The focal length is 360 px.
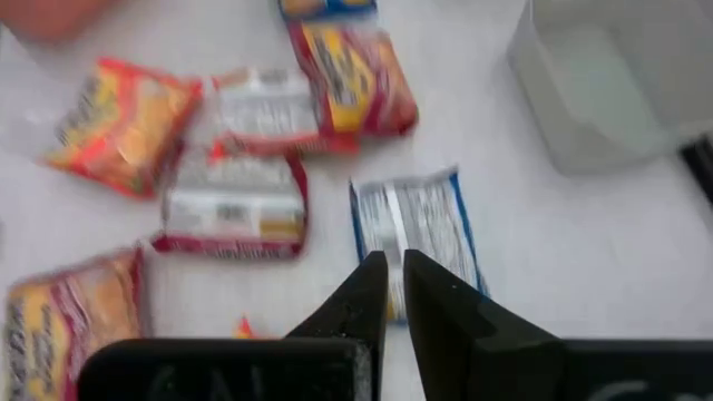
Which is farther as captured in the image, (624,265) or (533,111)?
(533,111)

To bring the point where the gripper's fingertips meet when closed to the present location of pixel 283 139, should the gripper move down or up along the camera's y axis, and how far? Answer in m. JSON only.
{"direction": "up", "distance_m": 0.078}

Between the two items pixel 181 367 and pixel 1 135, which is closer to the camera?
pixel 181 367

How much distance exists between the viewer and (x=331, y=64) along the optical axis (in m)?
0.341

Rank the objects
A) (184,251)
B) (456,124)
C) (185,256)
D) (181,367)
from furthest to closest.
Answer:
(456,124)
(185,256)
(184,251)
(181,367)

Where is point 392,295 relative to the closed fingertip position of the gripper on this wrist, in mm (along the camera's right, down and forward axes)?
(18, 58, 188)

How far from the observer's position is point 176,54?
42.2cm

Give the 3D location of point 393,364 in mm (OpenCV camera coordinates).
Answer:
(31, 138, 307)

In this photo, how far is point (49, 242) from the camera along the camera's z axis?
0.346 metres

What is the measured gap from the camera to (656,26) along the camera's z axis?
0.361 m

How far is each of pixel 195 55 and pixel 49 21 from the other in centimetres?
16.1

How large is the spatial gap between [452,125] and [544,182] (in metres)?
0.109

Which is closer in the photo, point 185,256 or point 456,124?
point 185,256

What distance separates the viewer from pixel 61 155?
336 millimetres

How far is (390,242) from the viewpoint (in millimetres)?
311

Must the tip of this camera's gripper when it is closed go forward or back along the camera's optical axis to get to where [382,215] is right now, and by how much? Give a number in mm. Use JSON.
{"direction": "forward", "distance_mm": 209}

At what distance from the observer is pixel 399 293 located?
29.8 centimetres

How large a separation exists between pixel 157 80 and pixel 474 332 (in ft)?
1.369

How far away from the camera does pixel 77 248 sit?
0.343 meters

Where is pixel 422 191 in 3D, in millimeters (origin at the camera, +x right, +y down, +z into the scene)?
(59, -10, 328)

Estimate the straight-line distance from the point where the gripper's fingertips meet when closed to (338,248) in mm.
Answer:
236

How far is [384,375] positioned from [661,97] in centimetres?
39.0

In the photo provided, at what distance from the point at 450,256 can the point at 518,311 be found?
0.083m

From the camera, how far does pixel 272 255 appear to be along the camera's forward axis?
32.3cm

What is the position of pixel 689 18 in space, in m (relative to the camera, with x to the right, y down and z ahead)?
(0.305, -0.170, 0.331)

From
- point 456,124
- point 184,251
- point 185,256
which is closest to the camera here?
point 184,251

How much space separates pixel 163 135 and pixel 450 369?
368 millimetres
